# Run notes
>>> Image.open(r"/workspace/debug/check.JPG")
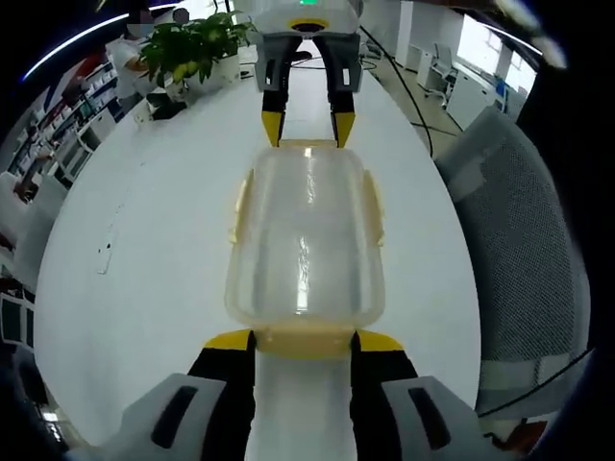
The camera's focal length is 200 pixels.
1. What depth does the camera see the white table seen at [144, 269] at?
approximately 220 millimeters
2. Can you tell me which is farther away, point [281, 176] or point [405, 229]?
point [405, 229]
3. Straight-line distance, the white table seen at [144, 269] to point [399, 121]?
approximately 551 millimeters
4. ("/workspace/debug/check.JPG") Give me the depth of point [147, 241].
approximately 241 millimeters
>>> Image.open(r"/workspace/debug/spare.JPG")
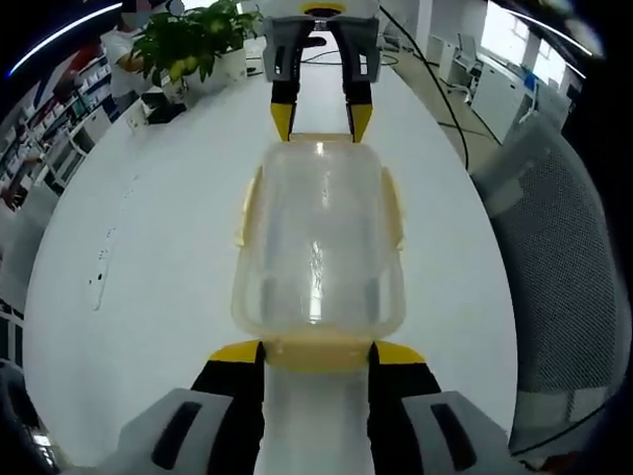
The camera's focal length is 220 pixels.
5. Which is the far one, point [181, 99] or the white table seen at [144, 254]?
point [181, 99]
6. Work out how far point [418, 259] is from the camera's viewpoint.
approximately 219 millimeters
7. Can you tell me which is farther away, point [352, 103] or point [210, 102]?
point [210, 102]
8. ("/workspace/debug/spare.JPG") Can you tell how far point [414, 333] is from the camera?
approximately 181 millimeters
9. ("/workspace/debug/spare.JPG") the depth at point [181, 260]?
approximately 228 millimeters
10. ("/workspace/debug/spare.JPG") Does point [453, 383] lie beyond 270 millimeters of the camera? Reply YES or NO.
NO
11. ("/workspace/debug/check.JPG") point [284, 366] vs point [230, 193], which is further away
point [230, 193]
